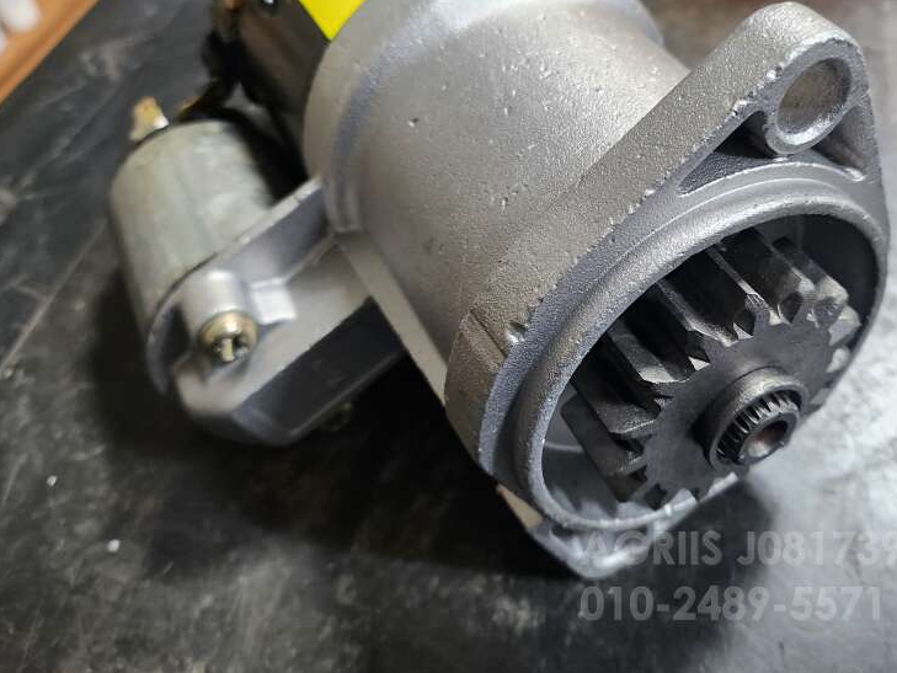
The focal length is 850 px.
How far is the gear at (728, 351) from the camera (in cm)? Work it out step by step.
Opposite edges: (591, 463), (839, 282)
Actual size ≈ 5.0 cm
Size in pixels = √((839 - 591)² + (463 - 282)²) = 307 px
Distance from the camera = focal length × actual size / size in pixels = 850 × 5.0 / 307 = 13.8 cm
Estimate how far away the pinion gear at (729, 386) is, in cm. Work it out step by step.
Opposite edges: (593, 465), (839, 282)
Actual size ≈ 5.0 cm
Size in pixels = √((839 - 593)² + (465 - 282)²) = 307 px
Distance from the camera = focal length × actual size / size in pixels = 850 × 5.0 / 307 = 13.8 cm
